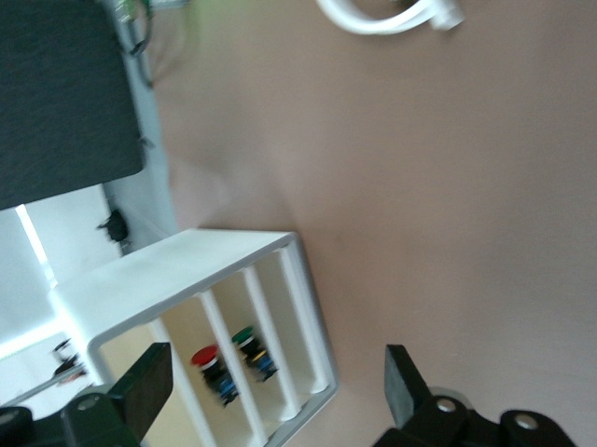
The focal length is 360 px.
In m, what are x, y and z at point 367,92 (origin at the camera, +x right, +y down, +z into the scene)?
(0.065, -0.135, 0.359)

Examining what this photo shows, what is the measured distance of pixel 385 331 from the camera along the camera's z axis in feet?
1.530

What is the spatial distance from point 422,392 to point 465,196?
249mm

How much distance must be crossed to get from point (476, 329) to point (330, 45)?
1.070 feet

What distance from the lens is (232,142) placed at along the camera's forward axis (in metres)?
0.566

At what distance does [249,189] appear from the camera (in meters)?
0.578

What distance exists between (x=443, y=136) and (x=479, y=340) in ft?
0.689

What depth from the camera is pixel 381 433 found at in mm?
557

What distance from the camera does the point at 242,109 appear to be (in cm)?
51.7

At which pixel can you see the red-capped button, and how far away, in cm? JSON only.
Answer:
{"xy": [208, 358], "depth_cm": 48.5}

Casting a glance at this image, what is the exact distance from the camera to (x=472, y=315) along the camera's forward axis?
1.189ft

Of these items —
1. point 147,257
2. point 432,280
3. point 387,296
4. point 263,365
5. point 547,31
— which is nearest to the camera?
point 547,31

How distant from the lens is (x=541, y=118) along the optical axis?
0.855ft

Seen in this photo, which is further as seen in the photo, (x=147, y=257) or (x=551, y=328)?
(x=147, y=257)

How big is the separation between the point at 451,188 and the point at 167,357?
0.280 metres

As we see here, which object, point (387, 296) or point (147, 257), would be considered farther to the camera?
point (147, 257)

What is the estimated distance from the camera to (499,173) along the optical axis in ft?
0.969

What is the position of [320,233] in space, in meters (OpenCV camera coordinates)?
(0.026, 0.008, 0.490)
